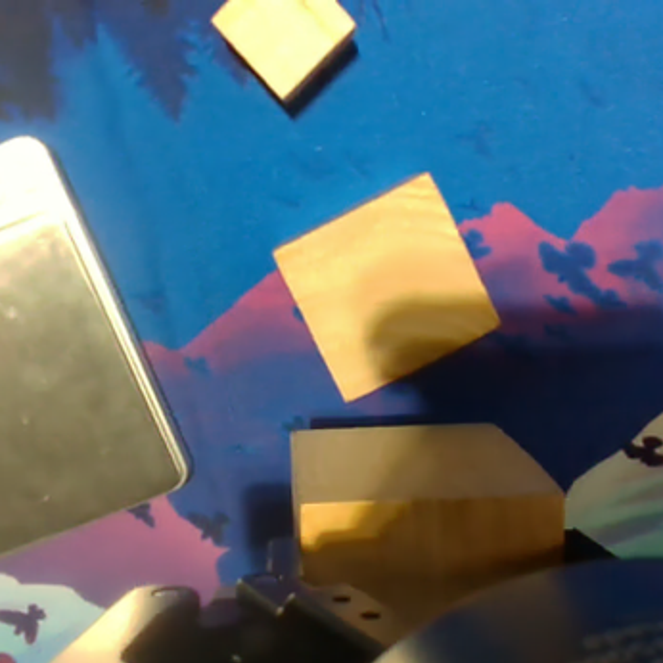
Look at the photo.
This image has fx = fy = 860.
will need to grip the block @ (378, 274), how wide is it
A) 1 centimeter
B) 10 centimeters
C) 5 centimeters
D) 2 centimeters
C)
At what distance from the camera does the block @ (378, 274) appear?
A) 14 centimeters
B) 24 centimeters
B)
